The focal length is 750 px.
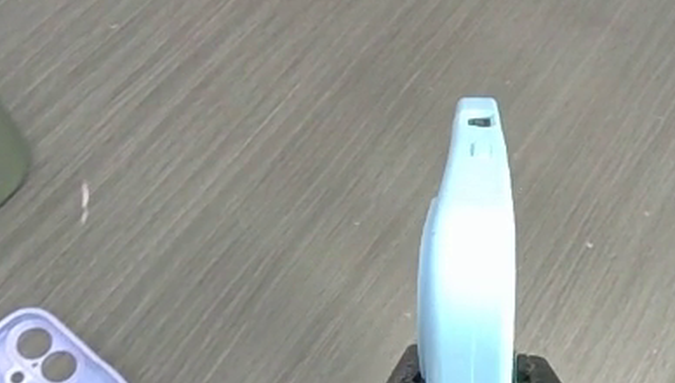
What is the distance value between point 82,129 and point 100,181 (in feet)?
0.110

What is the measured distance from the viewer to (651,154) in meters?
0.489

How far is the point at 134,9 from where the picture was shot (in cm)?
50.0

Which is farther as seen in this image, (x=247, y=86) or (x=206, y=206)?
(x=247, y=86)

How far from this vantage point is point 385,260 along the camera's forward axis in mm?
444

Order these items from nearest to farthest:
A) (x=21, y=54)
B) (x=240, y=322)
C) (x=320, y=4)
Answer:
1. (x=240, y=322)
2. (x=21, y=54)
3. (x=320, y=4)

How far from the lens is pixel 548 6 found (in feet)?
1.746

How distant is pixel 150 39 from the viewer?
493 millimetres

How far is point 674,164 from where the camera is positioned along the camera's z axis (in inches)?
19.18

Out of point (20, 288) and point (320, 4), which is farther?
point (320, 4)

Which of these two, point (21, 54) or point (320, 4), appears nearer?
point (21, 54)

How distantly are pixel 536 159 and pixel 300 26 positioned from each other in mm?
172

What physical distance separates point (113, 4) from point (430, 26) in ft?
0.635

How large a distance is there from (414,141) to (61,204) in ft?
0.661

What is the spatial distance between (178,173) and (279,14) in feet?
0.412

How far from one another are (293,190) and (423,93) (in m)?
0.108

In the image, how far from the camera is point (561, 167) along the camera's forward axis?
1.572 ft

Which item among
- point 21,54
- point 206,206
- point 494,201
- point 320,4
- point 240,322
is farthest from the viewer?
point 320,4

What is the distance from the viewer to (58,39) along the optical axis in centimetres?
48.7

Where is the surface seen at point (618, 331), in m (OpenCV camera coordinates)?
(0.172, 0.085, 0.435)

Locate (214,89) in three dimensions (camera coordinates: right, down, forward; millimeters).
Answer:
(-69, -59, 482)

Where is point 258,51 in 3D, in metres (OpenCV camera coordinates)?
(-0.045, -0.085, 0.496)

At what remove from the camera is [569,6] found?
53.4 centimetres
